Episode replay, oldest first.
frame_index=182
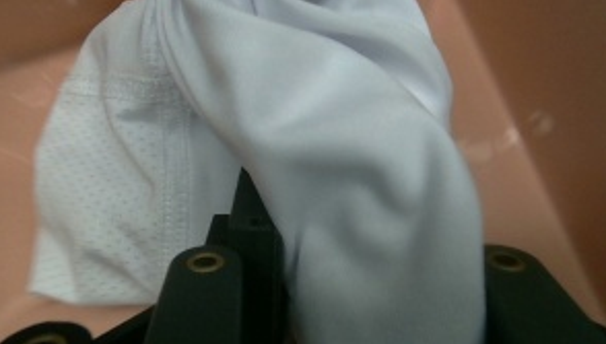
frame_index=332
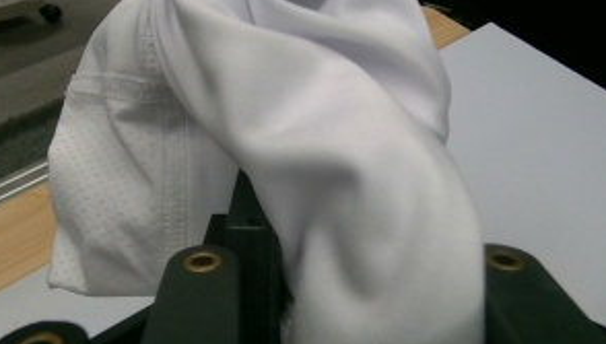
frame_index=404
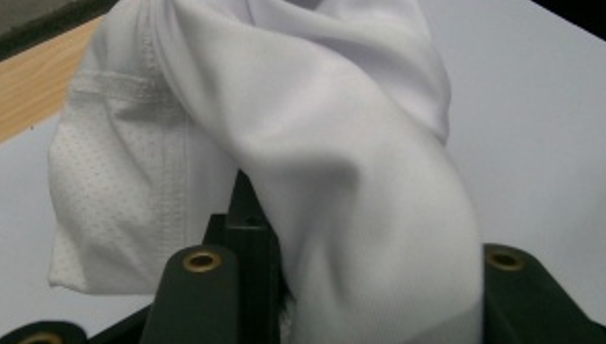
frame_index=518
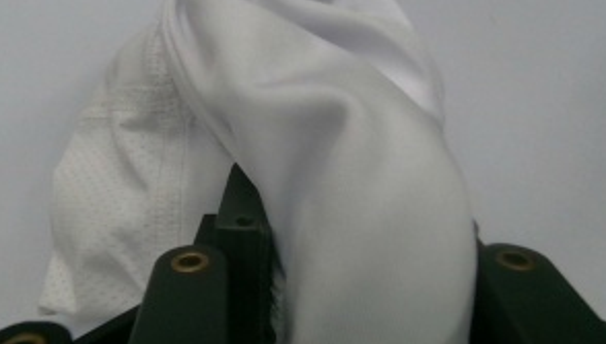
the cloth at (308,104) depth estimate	3.0 inches
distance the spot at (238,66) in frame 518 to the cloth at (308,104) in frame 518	0.6 inches
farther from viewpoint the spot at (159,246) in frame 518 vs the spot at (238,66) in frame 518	the spot at (159,246) in frame 518
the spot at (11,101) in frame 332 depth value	50.3 inches
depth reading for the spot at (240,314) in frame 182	2.5 inches
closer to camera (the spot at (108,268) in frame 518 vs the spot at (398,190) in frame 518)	the spot at (398,190) in frame 518
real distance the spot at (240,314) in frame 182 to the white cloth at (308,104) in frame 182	1.5 inches
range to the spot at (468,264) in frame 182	2.8 inches
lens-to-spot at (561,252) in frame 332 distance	14.1 inches
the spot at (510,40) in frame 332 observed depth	20.6 inches
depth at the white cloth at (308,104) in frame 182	3.2 inches
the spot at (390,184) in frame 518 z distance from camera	2.8 inches
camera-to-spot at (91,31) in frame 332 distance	58.7 inches
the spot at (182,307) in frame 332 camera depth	2.5 inches
